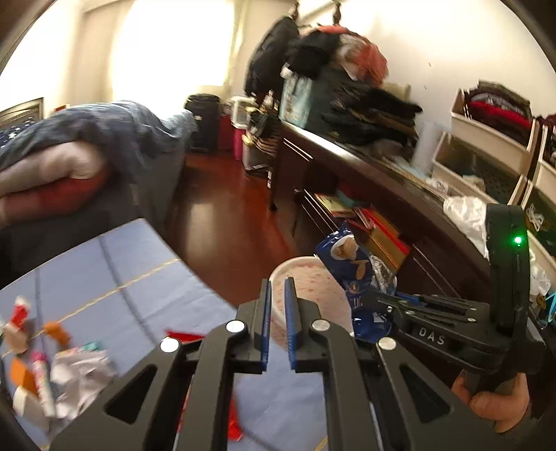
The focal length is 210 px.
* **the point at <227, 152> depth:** 8.5 feet
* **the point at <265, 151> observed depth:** 5.7 feet
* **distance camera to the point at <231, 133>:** 8.0 feet
